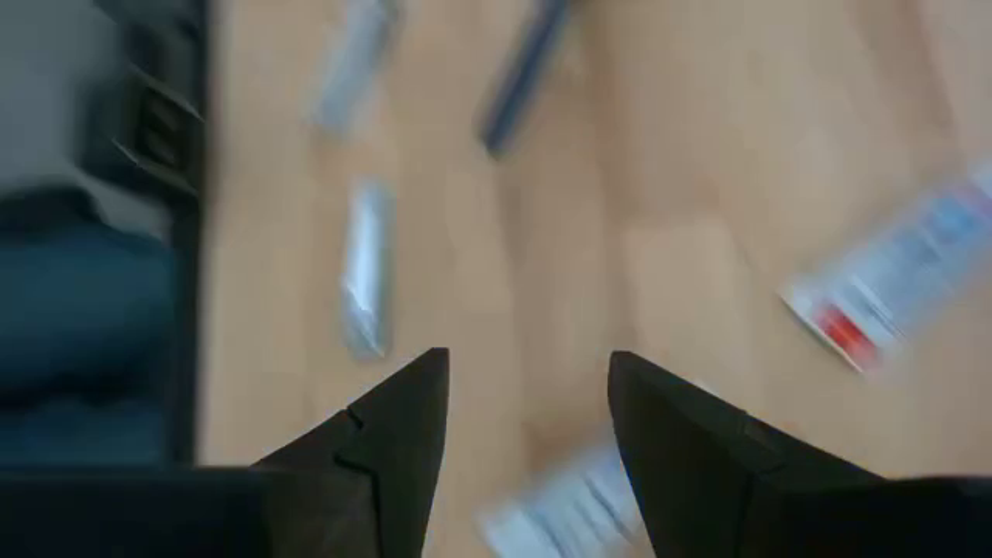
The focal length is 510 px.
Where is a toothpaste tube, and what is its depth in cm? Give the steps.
Position in the image: (862, 303)
Edges: (885, 229), (935, 308)
Size in pixels = √((935 - 885)² + (308 - 229)²) = 93 px
Physical size ≈ 3.1 cm
Distance = focal length × physical size / size in pixels = 510 × 3.1 / 93 = 17.0 cm
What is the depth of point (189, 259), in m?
0.253
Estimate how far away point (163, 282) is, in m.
0.252
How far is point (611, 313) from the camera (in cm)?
20.7
